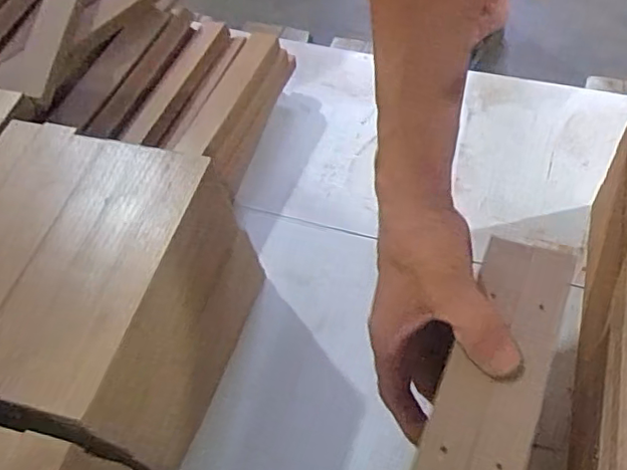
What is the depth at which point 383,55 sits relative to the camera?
34.9 cm

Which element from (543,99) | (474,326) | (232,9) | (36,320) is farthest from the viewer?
(232,9)

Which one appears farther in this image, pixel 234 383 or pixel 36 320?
pixel 234 383

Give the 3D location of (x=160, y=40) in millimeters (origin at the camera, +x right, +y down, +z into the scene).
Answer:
(-145, -187, 587)

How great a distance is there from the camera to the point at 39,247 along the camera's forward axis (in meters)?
0.378

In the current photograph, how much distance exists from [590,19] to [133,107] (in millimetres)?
662

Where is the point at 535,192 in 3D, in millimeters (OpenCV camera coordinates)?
(208, -40, 536)

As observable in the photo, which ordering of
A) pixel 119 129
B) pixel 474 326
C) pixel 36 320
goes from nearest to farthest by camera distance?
pixel 474 326, pixel 36 320, pixel 119 129

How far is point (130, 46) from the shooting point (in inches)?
22.68

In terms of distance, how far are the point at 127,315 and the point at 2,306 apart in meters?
0.080

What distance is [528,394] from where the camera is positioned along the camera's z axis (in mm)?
301

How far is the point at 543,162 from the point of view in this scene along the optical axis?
1.807 feet

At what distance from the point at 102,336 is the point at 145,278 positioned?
39 mm

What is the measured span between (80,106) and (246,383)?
278 millimetres

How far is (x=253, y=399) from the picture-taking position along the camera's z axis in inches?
17.78

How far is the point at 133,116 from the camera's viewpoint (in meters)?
0.541

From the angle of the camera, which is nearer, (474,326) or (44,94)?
(474,326)

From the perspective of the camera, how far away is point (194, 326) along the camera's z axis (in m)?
0.410

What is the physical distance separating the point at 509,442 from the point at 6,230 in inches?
12.91

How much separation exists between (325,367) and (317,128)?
262 mm

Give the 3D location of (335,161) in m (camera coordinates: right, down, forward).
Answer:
(0.023, -0.072, 0.581)

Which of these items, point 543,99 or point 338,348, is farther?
point 543,99

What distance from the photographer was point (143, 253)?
35.4cm
